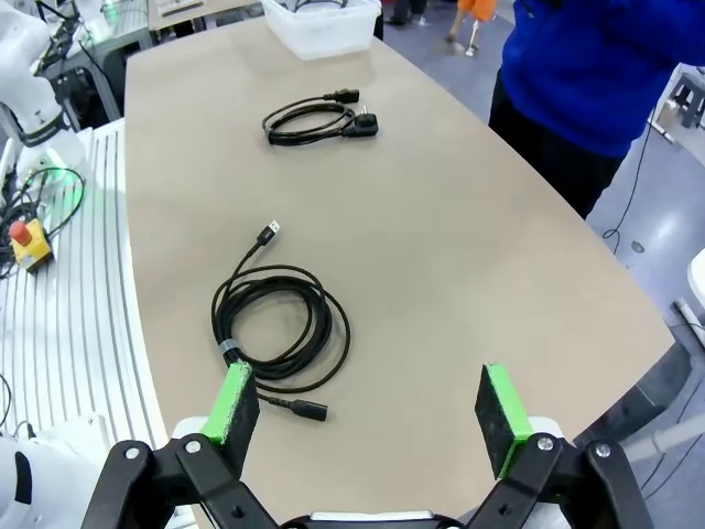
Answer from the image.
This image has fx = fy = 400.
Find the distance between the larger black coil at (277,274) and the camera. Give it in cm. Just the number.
45.7

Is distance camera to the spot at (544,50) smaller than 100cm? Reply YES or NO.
YES

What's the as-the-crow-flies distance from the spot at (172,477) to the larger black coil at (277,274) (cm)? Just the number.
37.7

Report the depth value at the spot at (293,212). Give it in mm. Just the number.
514

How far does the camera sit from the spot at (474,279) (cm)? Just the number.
45.5

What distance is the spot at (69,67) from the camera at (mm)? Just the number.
1344

